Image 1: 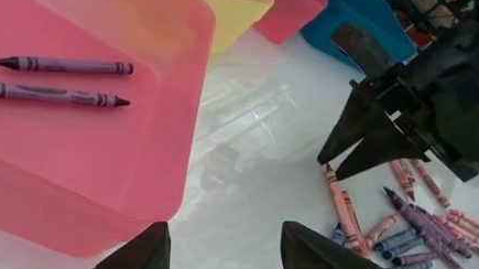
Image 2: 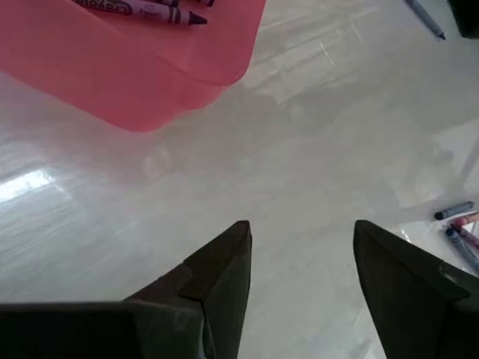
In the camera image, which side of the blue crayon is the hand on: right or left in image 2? Left
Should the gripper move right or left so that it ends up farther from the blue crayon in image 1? Left
